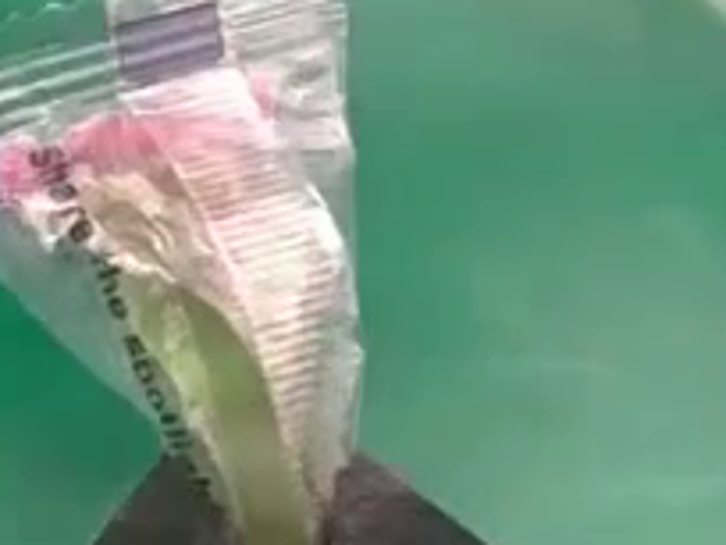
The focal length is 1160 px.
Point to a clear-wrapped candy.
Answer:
[172,201]

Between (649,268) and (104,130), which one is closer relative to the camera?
(104,130)

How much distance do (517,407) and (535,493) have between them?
12mm

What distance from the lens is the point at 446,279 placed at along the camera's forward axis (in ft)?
0.469

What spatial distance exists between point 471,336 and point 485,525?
25 millimetres

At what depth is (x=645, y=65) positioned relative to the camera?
144mm

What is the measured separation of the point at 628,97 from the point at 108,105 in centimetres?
7.1

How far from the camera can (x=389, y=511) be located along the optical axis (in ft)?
0.287

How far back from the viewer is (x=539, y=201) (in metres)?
0.144

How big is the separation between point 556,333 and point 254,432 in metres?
0.067

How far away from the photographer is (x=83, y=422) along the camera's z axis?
0.134 m

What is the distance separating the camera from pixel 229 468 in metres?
0.090

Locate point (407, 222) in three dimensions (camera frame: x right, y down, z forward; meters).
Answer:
(0.005, -0.006, 0.140)

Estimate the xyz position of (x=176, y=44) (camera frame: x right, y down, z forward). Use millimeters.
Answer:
(-17, -20, 101)

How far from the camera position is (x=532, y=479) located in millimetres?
151

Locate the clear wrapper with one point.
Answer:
(265, 504)

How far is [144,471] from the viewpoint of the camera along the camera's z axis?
0.451ft
